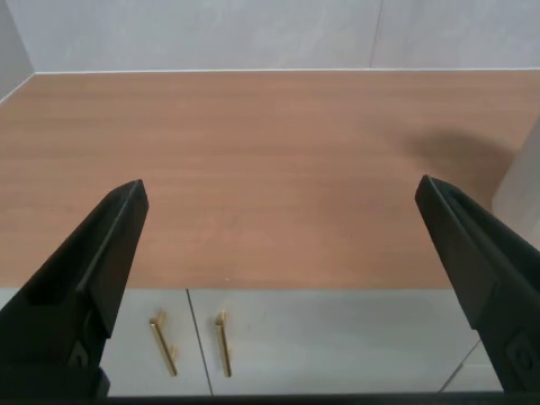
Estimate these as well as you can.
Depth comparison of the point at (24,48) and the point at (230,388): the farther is the point at (24,48).
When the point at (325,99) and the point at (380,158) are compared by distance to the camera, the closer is the point at (380,158).
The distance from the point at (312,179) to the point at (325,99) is 27.0 cm.
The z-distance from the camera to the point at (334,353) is 55.9 cm.
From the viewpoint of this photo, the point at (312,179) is 54.4 cm away.
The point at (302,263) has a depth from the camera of 42.4 cm.
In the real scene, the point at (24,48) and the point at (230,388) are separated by 84.3 cm, point to point.
